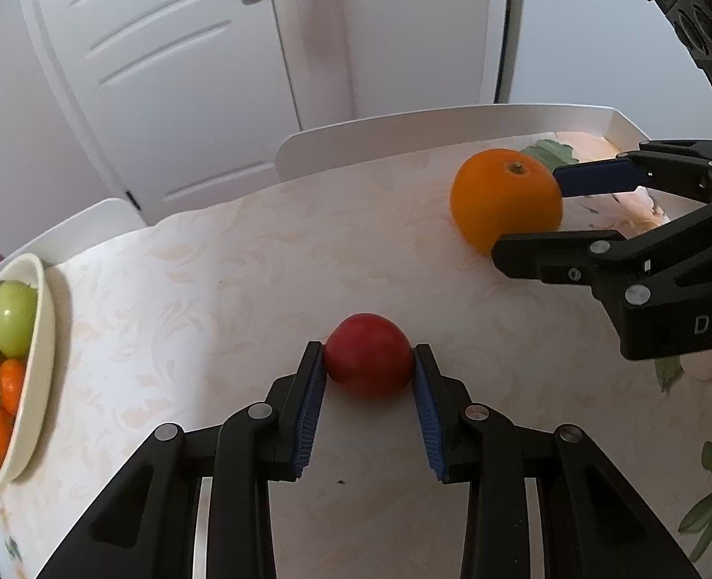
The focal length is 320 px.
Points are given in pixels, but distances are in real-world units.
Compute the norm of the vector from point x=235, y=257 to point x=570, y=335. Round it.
0.18 meters.
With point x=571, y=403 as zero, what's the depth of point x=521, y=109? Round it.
0.06 meters.
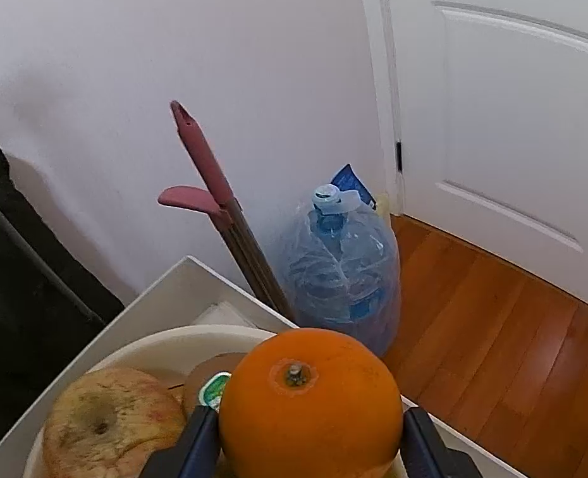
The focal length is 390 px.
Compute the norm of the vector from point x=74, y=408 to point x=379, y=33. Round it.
1.07 meters.
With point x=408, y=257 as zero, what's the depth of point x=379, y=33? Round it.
-0.29 meters.
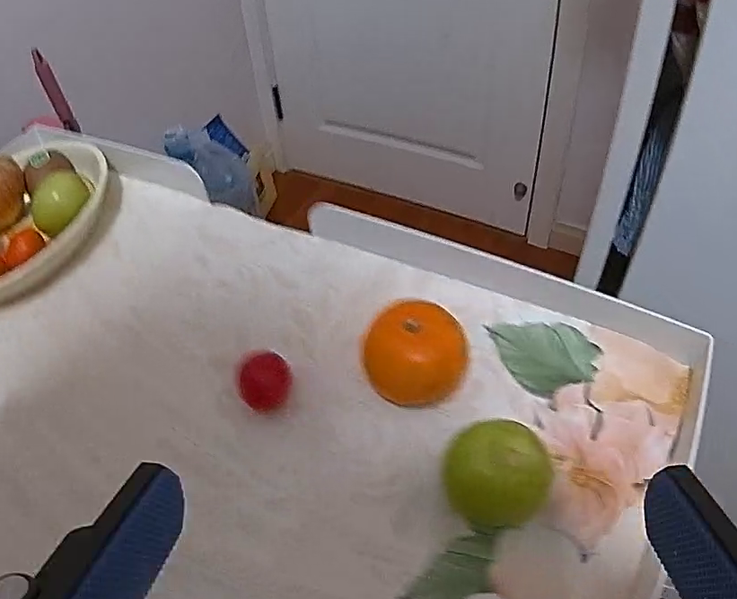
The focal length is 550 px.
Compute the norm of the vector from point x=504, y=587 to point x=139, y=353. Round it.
0.26 meters.
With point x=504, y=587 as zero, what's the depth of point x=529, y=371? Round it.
0.08 meters.
